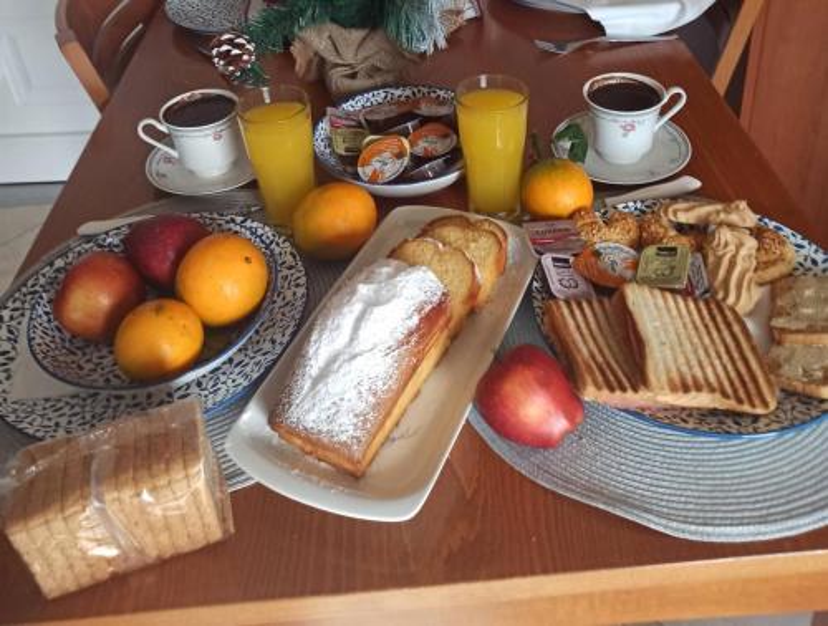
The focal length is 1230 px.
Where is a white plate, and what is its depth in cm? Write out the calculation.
Pixel: (418, 423)
Edge pixels: (305, 502), (524, 234)
Span in the image = sqrt((524 - 305)**2 + (502 - 234)**2) = 346 px
True span ~ 26.6 cm
Distance = focal length * true span / span in the image = 1230 * 26.6 / 346 = 94.6 cm
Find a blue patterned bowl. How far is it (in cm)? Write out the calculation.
Pixel: (100, 356)
Edge pixels: (30, 350), (275, 274)
Span in the image = sqrt((275 - 30)**2 + (350 - 274)**2) = 257 px
True span ~ 22.2 cm
Distance = focal length * true span / span in the image = 1230 * 22.2 / 257 = 106.2 cm
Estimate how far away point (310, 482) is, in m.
0.921
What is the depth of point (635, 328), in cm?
99.5
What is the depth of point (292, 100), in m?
1.256
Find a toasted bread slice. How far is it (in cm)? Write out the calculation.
Pixel: (696, 351)
Edge pixels: (616, 293), (774, 408)
Span in the image = sqrt((774 - 616)**2 + (408 - 293)**2) = 195 px
True span ~ 15.5 cm
Distance = focal length * true span / span in the image = 1230 * 15.5 / 195 = 97.8 cm
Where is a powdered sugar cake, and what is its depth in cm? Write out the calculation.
Pixel: (363, 363)
Edge pixels: (307, 452), (424, 267)
Span in the image = sqrt((424 - 307)**2 + (452 - 267)**2) = 219 px
True span ~ 17.2 cm
Distance = focal length * true span / span in the image = 1230 * 17.2 / 219 = 96.6 cm
